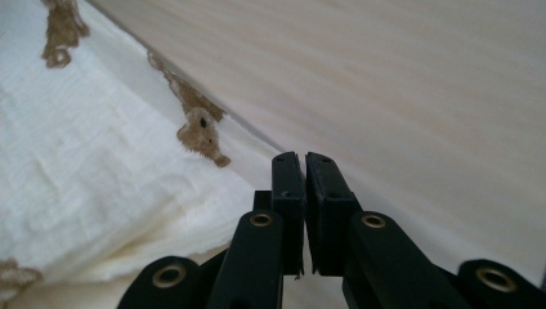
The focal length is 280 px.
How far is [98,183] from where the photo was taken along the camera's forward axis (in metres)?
0.154

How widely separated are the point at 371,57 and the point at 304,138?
0.255 feet

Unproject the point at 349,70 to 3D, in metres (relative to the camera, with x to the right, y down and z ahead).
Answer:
(0.050, -0.055, 0.181)

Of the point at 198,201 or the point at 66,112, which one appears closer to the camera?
the point at 198,201

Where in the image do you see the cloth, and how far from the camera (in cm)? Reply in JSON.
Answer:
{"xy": [97, 161], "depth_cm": 16.4}

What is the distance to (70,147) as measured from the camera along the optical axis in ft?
0.561

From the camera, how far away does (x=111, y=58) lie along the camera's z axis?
20.8cm

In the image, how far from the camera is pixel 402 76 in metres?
0.174

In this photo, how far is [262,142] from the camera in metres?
0.160

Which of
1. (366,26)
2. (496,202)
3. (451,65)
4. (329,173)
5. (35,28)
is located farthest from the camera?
(35,28)

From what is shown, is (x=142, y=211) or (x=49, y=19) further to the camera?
(x=49, y=19)

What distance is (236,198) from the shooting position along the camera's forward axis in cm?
12.8

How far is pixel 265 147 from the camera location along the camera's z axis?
157mm

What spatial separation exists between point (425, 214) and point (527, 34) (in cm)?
15.1

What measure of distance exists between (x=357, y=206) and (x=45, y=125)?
205 mm

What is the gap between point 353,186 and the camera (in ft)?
0.464

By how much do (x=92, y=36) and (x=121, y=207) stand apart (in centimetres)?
16.1

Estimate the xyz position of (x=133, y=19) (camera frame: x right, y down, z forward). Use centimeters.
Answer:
(-11.6, -11.2, 23.1)
